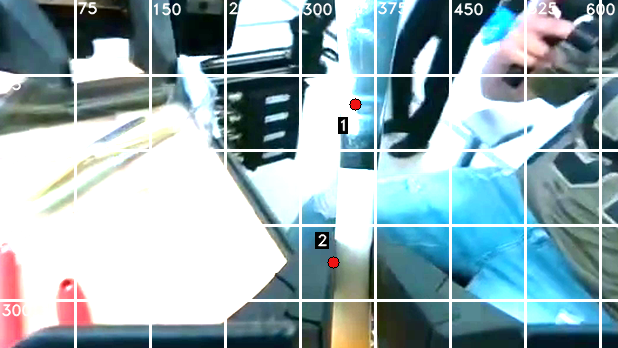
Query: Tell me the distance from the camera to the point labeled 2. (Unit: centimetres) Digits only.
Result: 8.4
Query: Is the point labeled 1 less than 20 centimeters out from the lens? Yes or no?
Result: Yes.
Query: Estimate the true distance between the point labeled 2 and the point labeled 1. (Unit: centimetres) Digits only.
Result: 3.8
